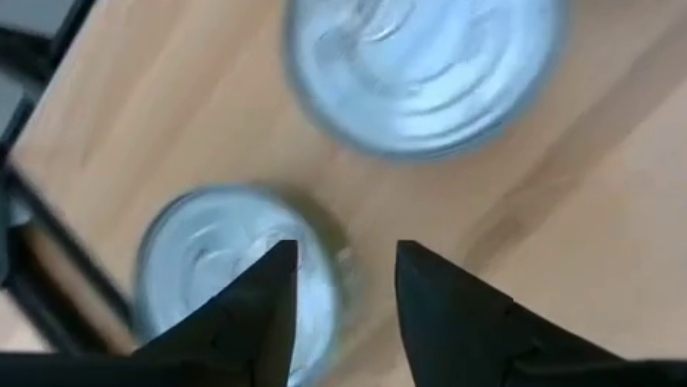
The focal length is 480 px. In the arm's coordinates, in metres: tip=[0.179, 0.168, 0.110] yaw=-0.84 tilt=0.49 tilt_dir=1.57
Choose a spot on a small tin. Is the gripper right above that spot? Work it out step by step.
Small tin: pixel (427, 11)
Spot straight below the gripper: (409, 224)
Offset right in the picture ~ 0.011 m
Offset up in the picture ~ 0.069 m
Picture right, in the arm's axes = (cos(yaw), sin(yaw)) = (cos(-0.84), sin(-0.84)) = (0.667, -0.745)
Picture up, in the arm's axes = (-sin(yaw), cos(yaw)) = (0.745, 0.667)
Move = offset right * picture right + offset up * picture up = 0.011 * (0.667, -0.745) + 0.069 * (0.745, 0.667) = (0.059, 0.038) m
Target = tip + move = (0.179, 0.168) + (0.059, 0.038) = (0.238, 0.206) m
Length of the move = sqrt(0.059**2 + 0.038**2) = 0.070 m
Lined up (within 0.02 m)? 0.070 >= 0.02, so no
